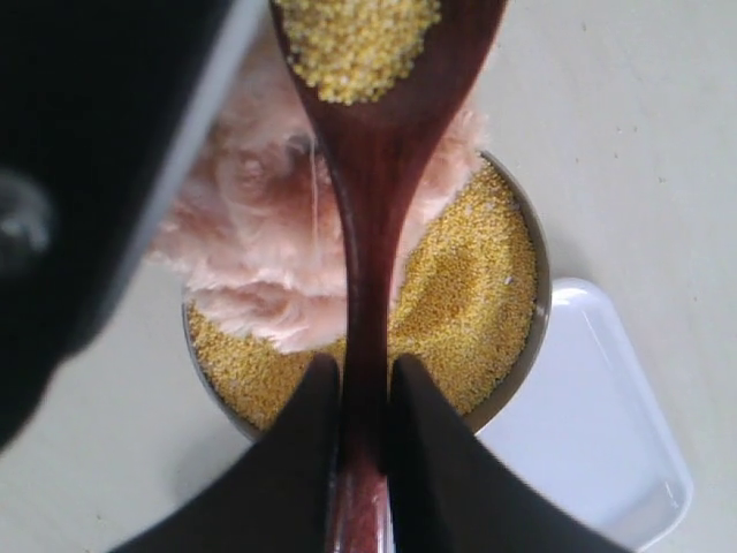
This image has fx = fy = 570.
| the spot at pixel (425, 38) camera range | 10.5 cm |
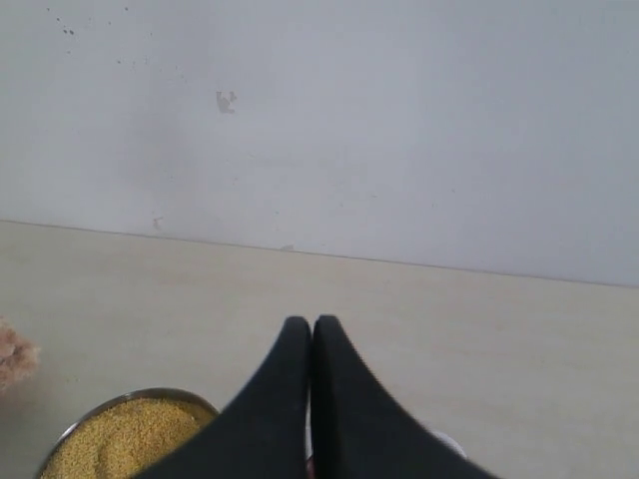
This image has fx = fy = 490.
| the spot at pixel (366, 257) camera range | 73.0 cm |
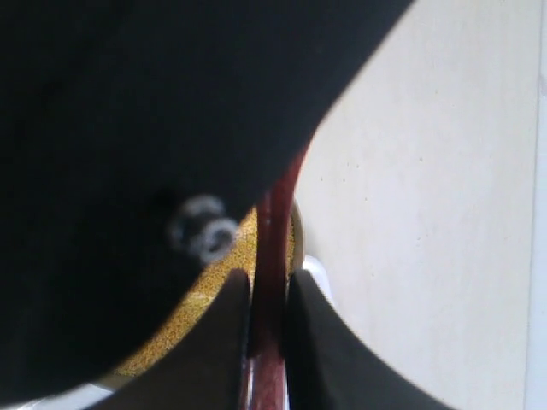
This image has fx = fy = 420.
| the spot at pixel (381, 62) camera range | 34.0 cm |
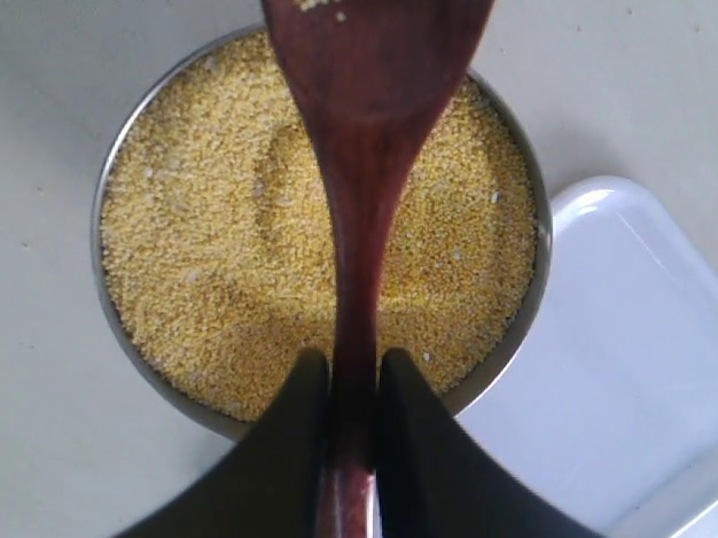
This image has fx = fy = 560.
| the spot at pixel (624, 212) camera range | 26.8 cm |
